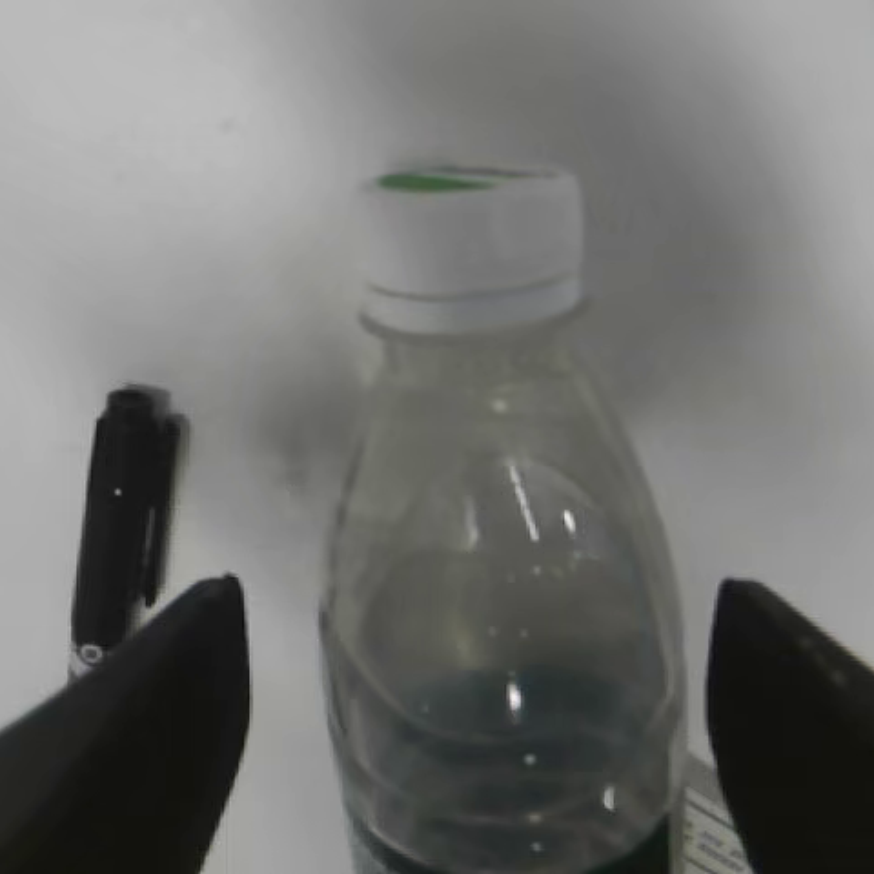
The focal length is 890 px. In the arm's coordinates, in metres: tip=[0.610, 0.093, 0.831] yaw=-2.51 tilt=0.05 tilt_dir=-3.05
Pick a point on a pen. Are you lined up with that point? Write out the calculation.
Pen: pixel (135, 441)
Where the gripper would land: (462, 492)
Offset right in the picture ≈ -0.056 m
Offset up in the picture ≈ 0.014 m
Picture right, in the arm's axes = (cos(yaw), sin(yaw)) = (cos(-2.51), sin(-2.51)) = (-0.807, -0.590)
Picture up, in the arm's axes = (-sin(yaw), cos(yaw)) = (0.590, -0.807)
Move = offset right × picture right + offset up × picture up = -0.056 × (-0.807, -0.590) + 0.014 × (0.590, -0.807) = (0.053, 0.022) m
New position = tip + move = (0.610, 0.093) + (0.053, 0.022) = (0.663, 0.115) m
Length of the move = √(0.053² + 0.022²) = 0.057 m
Lined up (within 0.02 m)? 0.057 ≥ 0.02, so no
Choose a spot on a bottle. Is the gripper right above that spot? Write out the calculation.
Bottle: pixel (503, 647)
Where the gripper would land: (462, 492)
Offset right in the picture ≈ 0.008 m
Offset up in the picture ≈ -0.025 m
Picture right, in the arm's axes = (cos(yaw), sin(yaw)) = (cos(-2.51), sin(-2.51)) = (-0.807, -0.590)
Picture up, in the arm's axes = (-sin(yaw), cos(yaw)) = (0.590, -0.807)
Move = offset right × picture right + offset up × picture up = 0.008 × (-0.807, -0.590) + (-0.025) × (0.590, -0.807) = (-0.021, 0.015) m
New position = tip + move = (0.610, 0.093) + (-0.021, 0.015) = (0.589, 0.108) m
Length of the move = √((-0.021)² + 0.015²) = 0.026 m
Lined up (within 0.02 m)? 0.026 ≥ 0.02, so no
